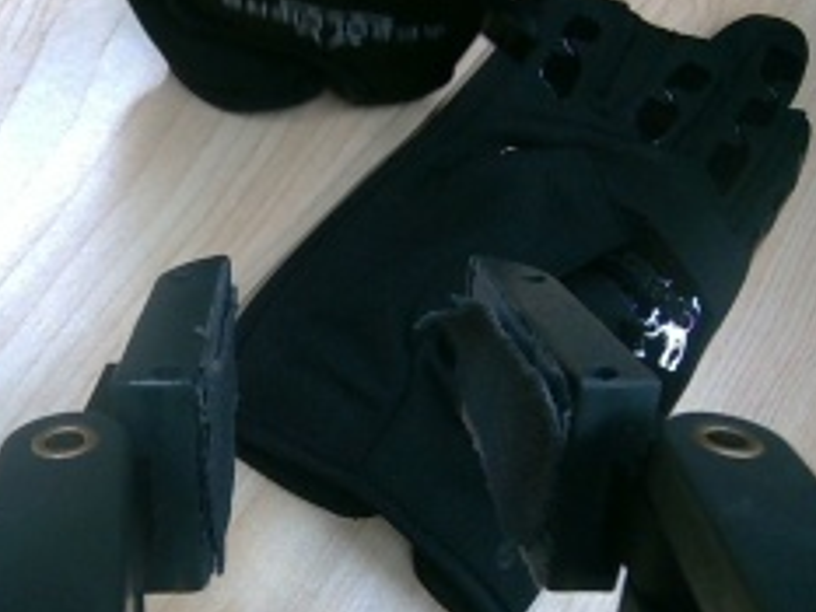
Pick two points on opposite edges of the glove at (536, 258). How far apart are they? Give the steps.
Real span ≈ 10.0 cm
Opposite edges: (391, 157), (692, 368)
Apparent span = √((692 - 391)² + (368 - 157)²) = 368 px
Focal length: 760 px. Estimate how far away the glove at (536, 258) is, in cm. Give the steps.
Distance from the camera = focal length · real span / apparent span = 760 · 10.0 / 368 = 20.7 cm
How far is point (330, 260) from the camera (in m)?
0.19
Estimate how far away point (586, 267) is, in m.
0.20
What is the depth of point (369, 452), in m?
0.17
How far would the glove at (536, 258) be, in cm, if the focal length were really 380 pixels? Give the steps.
Distance from the camera = focal length · real span / apparent span = 380 · 10.0 / 368 = 10.3 cm
